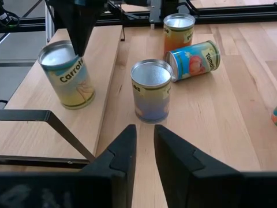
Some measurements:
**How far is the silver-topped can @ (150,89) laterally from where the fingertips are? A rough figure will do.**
Right: 21 mm.

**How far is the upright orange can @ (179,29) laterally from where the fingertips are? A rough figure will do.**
Right: 92 mm.

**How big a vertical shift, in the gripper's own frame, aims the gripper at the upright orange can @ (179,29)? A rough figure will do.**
Up: 65 mm.

